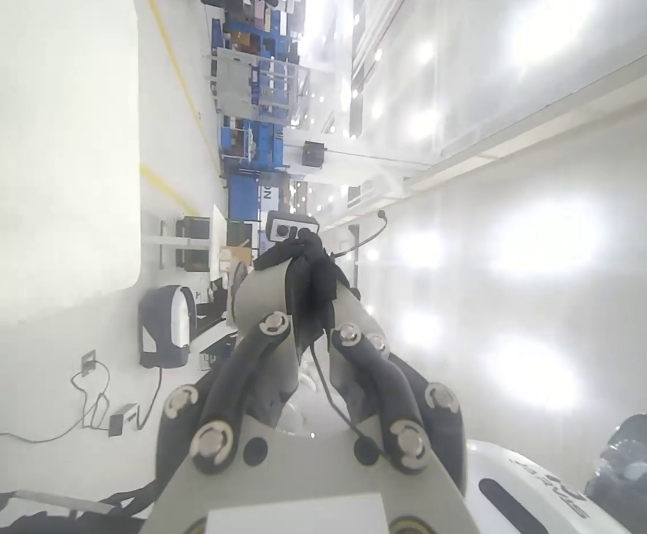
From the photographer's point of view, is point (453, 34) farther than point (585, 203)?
Yes

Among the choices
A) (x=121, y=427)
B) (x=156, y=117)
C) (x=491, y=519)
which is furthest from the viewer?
(x=156, y=117)

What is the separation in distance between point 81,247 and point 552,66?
5.191 m

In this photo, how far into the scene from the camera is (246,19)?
4.522 meters

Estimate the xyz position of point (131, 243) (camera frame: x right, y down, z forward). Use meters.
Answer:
(-0.395, -0.048, 0.519)

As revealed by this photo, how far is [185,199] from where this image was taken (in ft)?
10.496

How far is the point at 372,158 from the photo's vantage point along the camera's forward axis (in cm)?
569.5

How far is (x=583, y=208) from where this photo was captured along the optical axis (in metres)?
3.305

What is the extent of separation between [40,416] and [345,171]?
19.401ft

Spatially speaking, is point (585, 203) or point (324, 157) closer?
point (585, 203)

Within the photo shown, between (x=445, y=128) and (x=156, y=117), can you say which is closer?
(x=156, y=117)

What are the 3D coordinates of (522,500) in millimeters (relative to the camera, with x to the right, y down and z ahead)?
(213, 250, 281)

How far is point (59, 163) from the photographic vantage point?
0.326m

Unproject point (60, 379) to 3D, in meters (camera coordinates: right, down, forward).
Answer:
(-1.271, 0.544, 1.213)

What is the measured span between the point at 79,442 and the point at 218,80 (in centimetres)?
513.2

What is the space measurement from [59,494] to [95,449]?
291mm

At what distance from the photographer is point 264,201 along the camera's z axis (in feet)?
20.262

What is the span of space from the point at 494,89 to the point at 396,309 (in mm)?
4213

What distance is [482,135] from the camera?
14.017 feet

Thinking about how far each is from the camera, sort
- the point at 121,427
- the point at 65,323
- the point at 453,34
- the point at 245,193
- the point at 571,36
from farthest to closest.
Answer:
the point at 245,193
the point at 453,34
the point at 571,36
the point at 121,427
the point at 65,323

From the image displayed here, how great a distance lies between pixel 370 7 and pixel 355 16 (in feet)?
1.116

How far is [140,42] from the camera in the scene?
76.93 inches

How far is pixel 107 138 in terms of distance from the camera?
1.413 ft
